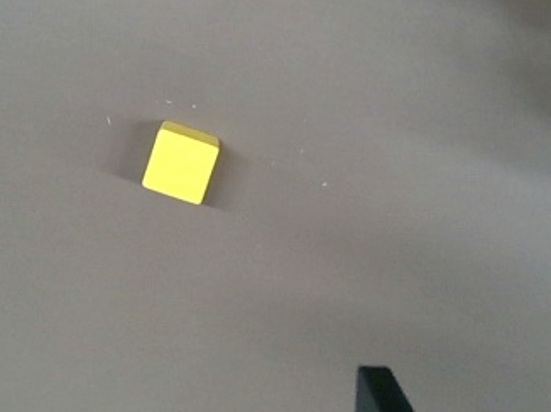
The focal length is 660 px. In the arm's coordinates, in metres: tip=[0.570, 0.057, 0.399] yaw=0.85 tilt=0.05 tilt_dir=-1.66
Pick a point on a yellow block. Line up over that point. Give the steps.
Yellow block: pixel (181, 164)
Going straight down, the gripper lands at: (213, 155)
Error right in the picture: about -0.025 m
Error up in the picture: about -0.008 m
Picture right, in the arm's axes = (cos(yaw), sin(yaw)) = (cos(0.85), sin(0.85)) = (0.660, 0.751)
Picture up, in the arm's axes = (-sin(yaw), cos(yaw)) = (-0.751, 0.660)
Move = error right * picture right + error up * picture up = -0.025 * (0.660, 0.751) + (-0.008) * (-0.751, 0.660) = (-0.010, -0.024) m
Goal = tip + move = (0.570, 0.057) + (-0.010, -0.024) = (0.560, 0.033) m
Length of the move = sqrt((-0.010)^2 + (-0.024)^2) = 0.026 m
Lined up before the move (within 0.02 m)? 0.026 >= 0.02, so no
